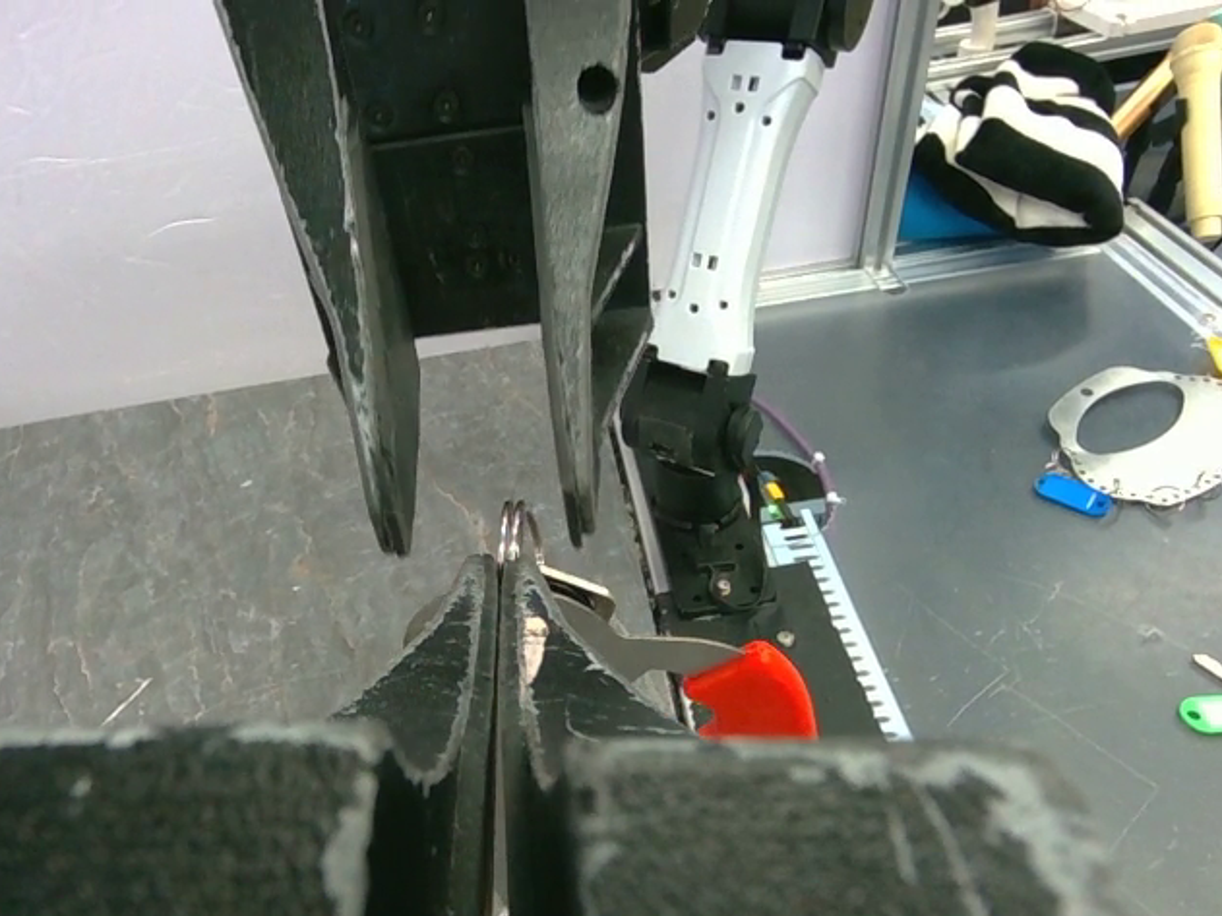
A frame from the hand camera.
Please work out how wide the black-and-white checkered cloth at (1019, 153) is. 7.4 inches.
